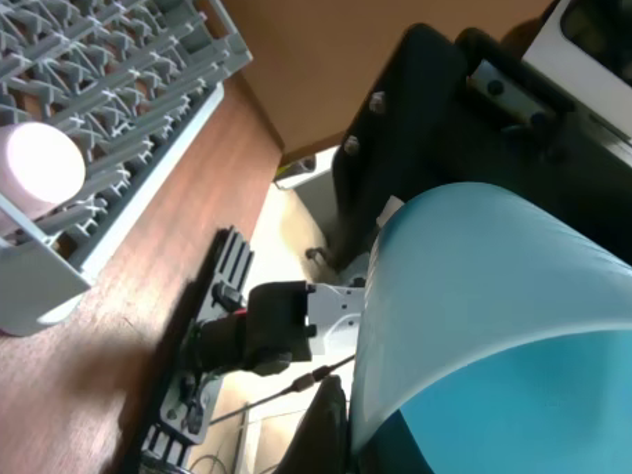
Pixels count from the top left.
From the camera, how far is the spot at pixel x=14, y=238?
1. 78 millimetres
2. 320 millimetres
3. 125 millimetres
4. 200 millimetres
2

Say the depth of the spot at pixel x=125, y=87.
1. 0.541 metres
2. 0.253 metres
1

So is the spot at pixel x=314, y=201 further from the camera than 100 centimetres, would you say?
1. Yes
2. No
1

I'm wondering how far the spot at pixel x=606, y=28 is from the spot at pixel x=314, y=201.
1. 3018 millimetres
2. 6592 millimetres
1

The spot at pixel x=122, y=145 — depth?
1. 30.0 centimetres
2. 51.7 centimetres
2

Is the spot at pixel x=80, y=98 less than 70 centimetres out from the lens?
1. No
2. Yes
2

